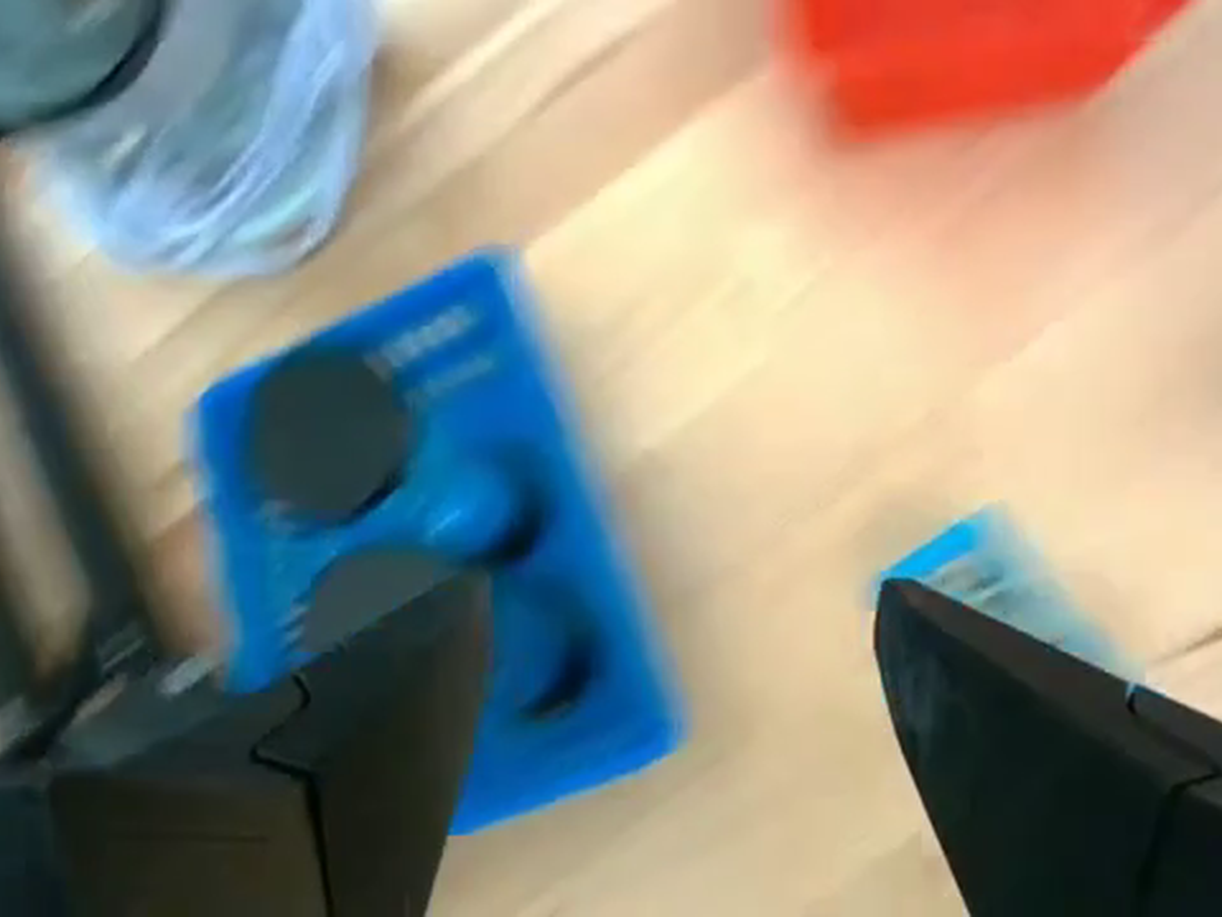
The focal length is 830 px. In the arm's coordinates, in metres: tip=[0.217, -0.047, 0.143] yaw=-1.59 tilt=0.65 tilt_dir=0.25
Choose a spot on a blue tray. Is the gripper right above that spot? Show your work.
Blue tray: pixel (474, 383)
Spot straight below the gripper: (737, 662)
Error right in the image ~ -0.074 m
Error up in the image ~ 0.082 m
Image right, in the arm's axes = (cos(yaw), sin(yaw)) = (cos(-1.59), sin(-1.59)) = (-0.019, -1.000)
Image up, in the arm's axes = (-sin(yaw), cos(yaw)) = (1.000, -0.019)
Move = error right * image right + error up * image up = -0.074 * (-0.019, -1.000) + 0.082 * (1.000, -0.019) = (0.083, 0.072) m
Goal = tip + move = (0.217, -0.047) + (0.083, 0.072) = (0.300, 0.025) m
Distance to move = sqrt(0.083**2 + 0.072**2) = 0.110 m
Lined up (within 0.02 m)? 0.110 >= 0.02, so no
